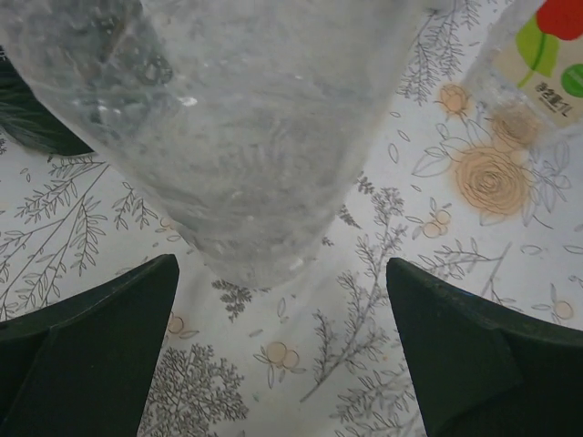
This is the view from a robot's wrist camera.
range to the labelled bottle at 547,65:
17 cm
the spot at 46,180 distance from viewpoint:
20 cm
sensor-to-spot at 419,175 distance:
20 cm
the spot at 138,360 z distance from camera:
11 cm
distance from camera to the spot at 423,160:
21 cm
